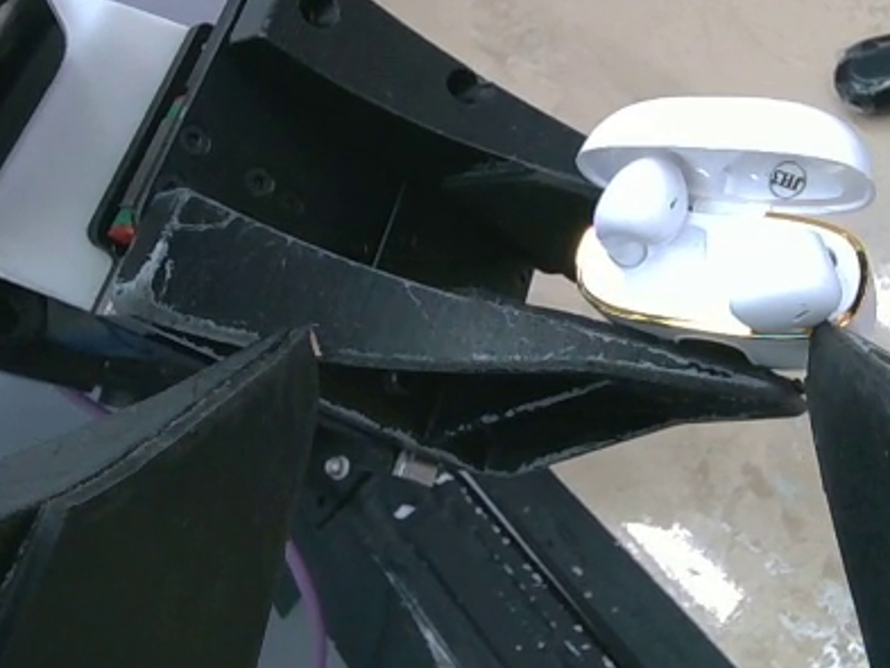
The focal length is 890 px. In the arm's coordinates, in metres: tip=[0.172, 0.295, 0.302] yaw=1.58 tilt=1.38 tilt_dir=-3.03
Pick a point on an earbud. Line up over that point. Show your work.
Earbud: pixel (642, 213)
Where the gripper would land: (598, 371)
Error right in the image ~ 0.016 m
Error up in the image ~ 0.021 m
Image right, in the arm's axes = (cos(yaw), sin(yaw)) = (cos(1.58), sin(1.58)) = (-0.009, 1.000)
Image up, in the arm's axes = (-sin(yaw), cos(yaw)) = (-1.000, -0.009)
Move = error right * image right + error up * image up = 0.016 * (-0.009, 1.000) + 0.021 * (-1.000, -0.009) = (-0.021, 0.016) m
Goal = tip + move = (0.172, 0.295) + (-0.021, 0.016) = (0.151, 0.311) m
Distance to move = sqrt((-0.021)**2 + 0.016**2) = 0.026 m
Already lined up (within 0.02 m)? 0.026 >= 0.02, so no
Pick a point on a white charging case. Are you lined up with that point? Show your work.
White charging case: pixel (782, 161)
Where the gripper would land: (598, 371)
Error right in the image ~ 0.040 m
Error up in the image ~ 0.025 m
Image right, in the arm's axes = (cos(yaw), sin(yaw)) = (cos(1.58), sin(1.58)) = (-0.009, 1.000)
Image up, in the arm's axes = (-sin(yaw), cos(yaw)) = (-1.000, -0.009)
Move = error right * image right + error up * image up = 0.040 * (-0.009, 1.000) + 0.025 * (-1.000, -0.009) = (-0.025, 0.040) m
Goal = tip + move = (0.172, 0.295) + (-0.025, 0.040) = (0.147, 0.335) m
Distance to move = sqrt((-0.025)**2 + 0.040**2) = 0.047 m
Lined up (within 0.02 m)? 0.047 >= 0.02, so no
